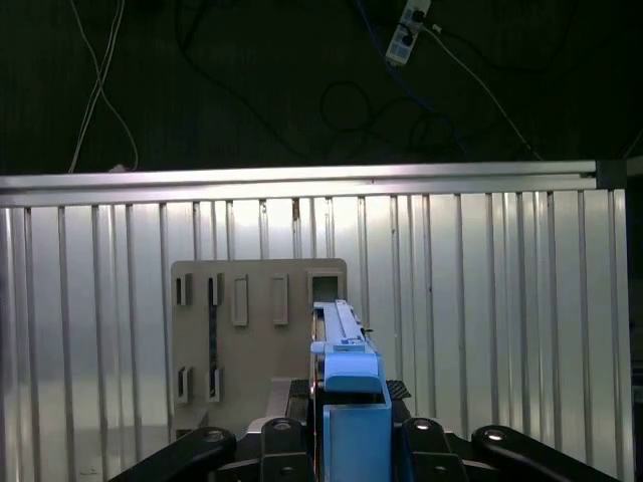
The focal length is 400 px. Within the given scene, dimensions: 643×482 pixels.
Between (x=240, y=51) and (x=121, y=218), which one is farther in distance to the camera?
(x=240, y=51)

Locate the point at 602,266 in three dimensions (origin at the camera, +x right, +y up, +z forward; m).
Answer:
(0.356, -0.027, 0.496)

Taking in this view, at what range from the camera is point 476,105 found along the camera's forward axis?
1.335 meters

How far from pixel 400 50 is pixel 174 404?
4.131ft

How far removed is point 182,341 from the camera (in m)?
0.469

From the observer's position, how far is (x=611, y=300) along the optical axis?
1.630 ft

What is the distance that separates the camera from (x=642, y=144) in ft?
4.468

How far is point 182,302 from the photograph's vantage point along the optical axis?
446 millimetres

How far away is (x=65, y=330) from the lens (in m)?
0.469

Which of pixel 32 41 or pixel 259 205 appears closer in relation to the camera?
pixel 259 205

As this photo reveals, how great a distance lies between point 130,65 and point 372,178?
1.171m

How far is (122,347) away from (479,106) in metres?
1.301

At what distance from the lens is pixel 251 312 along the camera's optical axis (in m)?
0.470

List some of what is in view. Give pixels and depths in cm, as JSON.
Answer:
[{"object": "disk", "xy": [347, 403], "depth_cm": 12.9}]

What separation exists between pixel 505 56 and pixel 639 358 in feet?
3.778

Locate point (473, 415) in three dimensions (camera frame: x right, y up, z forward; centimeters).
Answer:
(19.0, -20.9, 48.7)

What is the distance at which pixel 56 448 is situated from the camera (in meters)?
0.472

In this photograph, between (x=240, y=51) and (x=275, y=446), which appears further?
(x=240, y=51)
